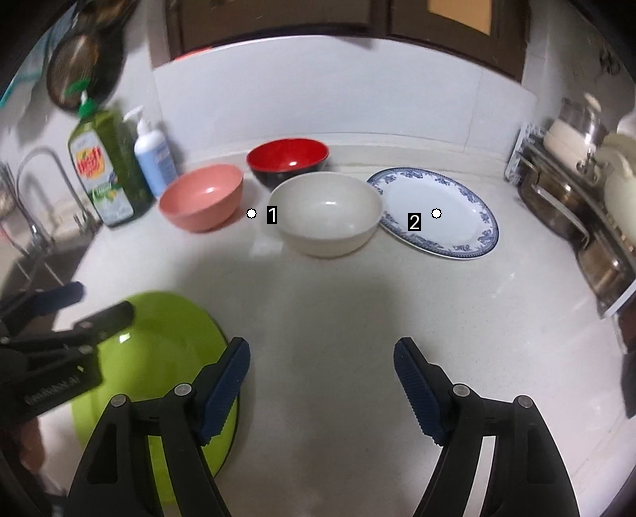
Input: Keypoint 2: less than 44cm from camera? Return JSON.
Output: {"estimate": true}
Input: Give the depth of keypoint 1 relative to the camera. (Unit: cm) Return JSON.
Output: {"estimate_cm": 30.8}
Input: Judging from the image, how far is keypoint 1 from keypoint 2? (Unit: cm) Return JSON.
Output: {"estimate_cm": 25.0}
